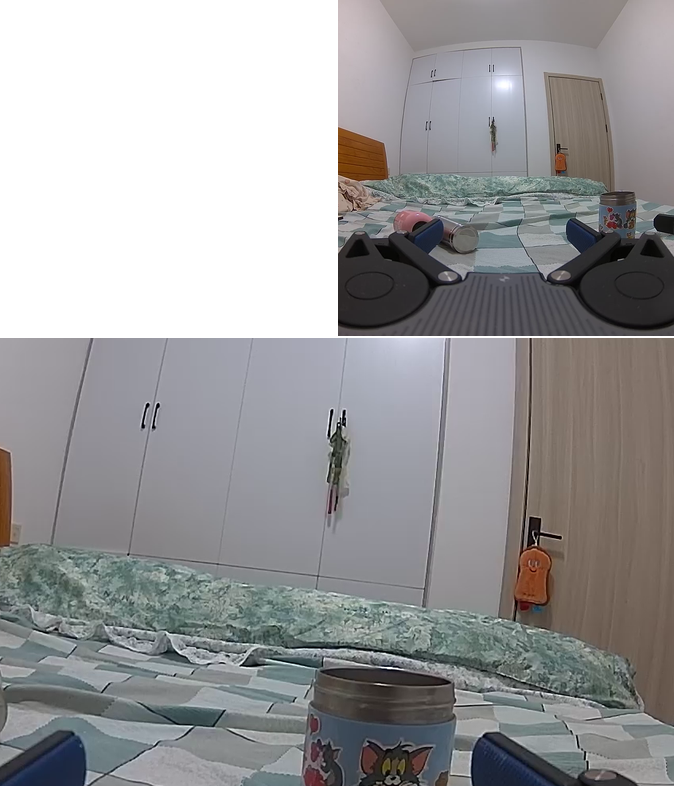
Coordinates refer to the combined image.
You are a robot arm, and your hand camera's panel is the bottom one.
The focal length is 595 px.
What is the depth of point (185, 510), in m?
2.547
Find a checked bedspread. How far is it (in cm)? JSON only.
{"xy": [198, 738], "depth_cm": 56.7}
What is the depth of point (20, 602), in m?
1.307
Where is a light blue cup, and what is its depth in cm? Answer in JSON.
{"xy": [376, 777], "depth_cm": 27.9}
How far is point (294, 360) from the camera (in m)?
2.476
